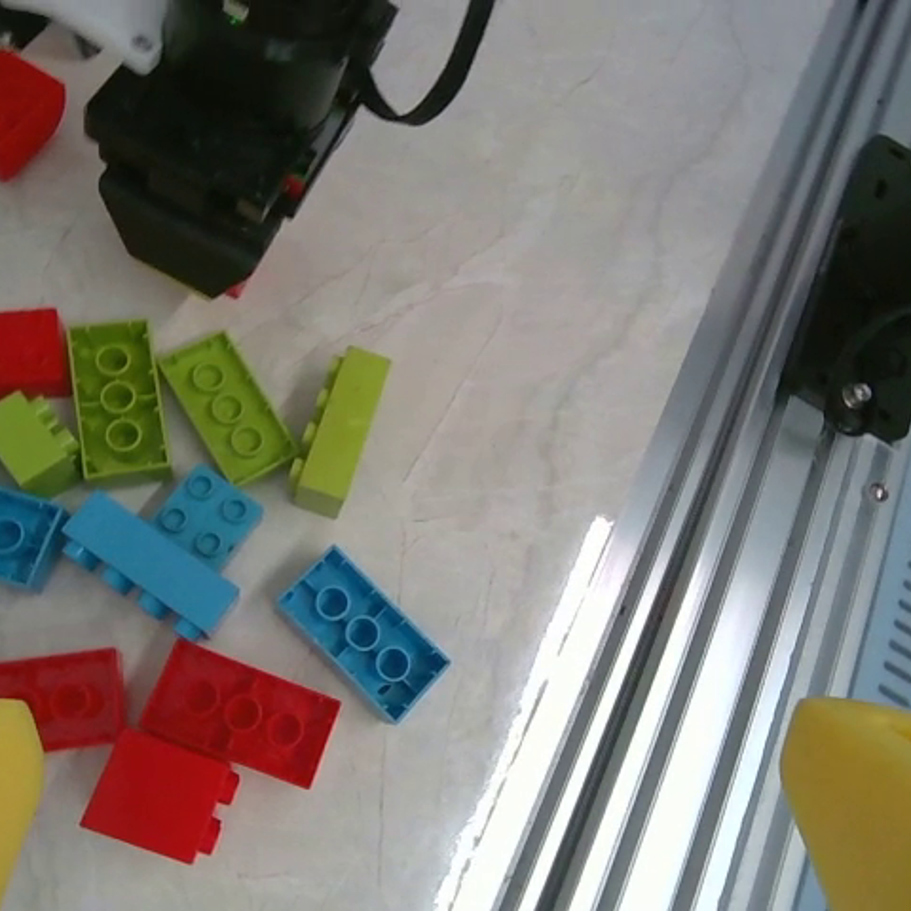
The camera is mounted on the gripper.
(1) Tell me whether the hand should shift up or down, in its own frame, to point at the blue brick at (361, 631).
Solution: down
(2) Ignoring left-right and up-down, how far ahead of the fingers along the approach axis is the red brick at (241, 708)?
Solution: 13.1 centimeters
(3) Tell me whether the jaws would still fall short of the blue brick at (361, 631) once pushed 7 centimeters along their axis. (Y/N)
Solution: Y
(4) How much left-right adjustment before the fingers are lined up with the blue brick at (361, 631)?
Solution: left by 1.7 centimeters
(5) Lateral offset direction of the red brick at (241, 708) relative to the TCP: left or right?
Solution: left
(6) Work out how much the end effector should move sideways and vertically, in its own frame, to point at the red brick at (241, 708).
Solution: left by 5.8 centimeters, then down by 12.4 centimeters
